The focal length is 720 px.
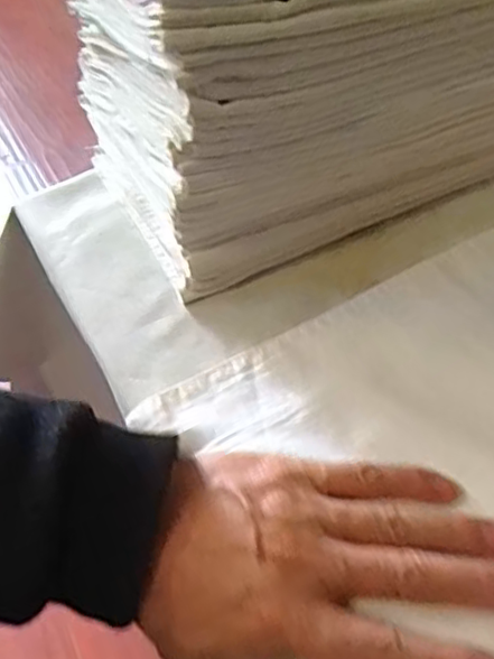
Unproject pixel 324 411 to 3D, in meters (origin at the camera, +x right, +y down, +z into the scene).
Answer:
(0.039, 0.041, 0.370)

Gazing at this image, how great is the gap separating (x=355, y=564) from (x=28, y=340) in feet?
1.28

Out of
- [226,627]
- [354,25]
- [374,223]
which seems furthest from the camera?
[374,223]

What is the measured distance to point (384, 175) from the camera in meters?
0.44

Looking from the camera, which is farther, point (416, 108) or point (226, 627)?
point (416, 108)

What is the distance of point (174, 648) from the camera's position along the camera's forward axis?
0.31 metres

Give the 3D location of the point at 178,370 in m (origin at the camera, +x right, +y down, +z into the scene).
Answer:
(-0.038, 0.023, 0.411)

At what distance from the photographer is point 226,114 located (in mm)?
358

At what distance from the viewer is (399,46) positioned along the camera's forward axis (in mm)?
384

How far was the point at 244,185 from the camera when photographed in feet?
1.31

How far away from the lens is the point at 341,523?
30.8 cm

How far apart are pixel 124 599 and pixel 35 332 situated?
31.7cm

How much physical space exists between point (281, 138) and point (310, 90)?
3.0 cm

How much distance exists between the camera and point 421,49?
393mm

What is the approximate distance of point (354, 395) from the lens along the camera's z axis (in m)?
0.37

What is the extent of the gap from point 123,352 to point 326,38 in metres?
0.21

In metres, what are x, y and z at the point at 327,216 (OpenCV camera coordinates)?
(0.050, -0.070, 0.445)

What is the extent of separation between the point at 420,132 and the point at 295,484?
235mm

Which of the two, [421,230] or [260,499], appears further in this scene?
[421,230]

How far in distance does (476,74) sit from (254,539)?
0.981 feet

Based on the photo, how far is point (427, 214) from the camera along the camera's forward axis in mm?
463

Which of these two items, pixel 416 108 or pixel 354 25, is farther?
pixel 416 108

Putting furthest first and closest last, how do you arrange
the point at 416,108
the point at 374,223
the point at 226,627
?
the point at 374,223, the point at 416,108, the point at 226,627
